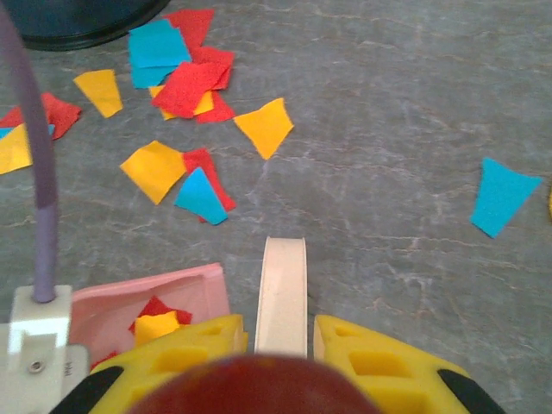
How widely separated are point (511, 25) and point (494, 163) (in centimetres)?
18.0

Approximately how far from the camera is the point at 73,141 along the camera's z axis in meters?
0.310

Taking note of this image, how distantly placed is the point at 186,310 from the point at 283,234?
0.304 ft

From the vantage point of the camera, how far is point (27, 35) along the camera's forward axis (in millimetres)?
345

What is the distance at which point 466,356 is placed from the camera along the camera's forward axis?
230 mm

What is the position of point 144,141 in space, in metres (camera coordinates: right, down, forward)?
(-0.124, -0.058, 0.308)

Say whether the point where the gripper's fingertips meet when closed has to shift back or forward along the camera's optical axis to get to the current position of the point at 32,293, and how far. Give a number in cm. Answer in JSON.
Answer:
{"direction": "forward", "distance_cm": 4.5}

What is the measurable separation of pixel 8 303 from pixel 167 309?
12.1cm

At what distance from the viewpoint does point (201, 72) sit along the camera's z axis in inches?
13.10

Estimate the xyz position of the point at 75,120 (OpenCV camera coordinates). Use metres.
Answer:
(-0.194, -0.080, 0.318)

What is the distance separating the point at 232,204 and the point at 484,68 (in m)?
0.283

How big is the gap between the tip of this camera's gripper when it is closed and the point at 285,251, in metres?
0.084

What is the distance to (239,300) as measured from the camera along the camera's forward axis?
24.9 cm

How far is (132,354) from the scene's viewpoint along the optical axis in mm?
70

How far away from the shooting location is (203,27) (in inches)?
14.40

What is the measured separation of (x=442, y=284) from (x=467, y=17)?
297 mm

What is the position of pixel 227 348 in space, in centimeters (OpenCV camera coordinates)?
(-1.1, 3.1, 7.3)

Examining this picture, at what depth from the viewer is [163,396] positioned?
0.061 meters

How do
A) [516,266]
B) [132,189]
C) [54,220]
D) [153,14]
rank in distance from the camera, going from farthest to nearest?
[153,14] → [132,189] → [516,266] → [54,220]

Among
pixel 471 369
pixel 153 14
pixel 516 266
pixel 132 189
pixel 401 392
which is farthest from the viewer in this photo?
pixel 153 14

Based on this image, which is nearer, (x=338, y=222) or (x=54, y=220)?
(x=54, y=220)

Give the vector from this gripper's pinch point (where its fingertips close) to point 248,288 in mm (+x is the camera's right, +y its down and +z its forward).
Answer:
(-23, 28, 159)

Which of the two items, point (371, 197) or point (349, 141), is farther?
point (349, 141)

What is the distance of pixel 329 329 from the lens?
0.270 ft

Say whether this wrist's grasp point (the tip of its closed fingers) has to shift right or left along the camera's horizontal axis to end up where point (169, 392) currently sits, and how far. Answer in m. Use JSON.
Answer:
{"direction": "left", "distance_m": 0.020}

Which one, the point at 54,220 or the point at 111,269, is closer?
the point at 54,220

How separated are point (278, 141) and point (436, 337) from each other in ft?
0.655
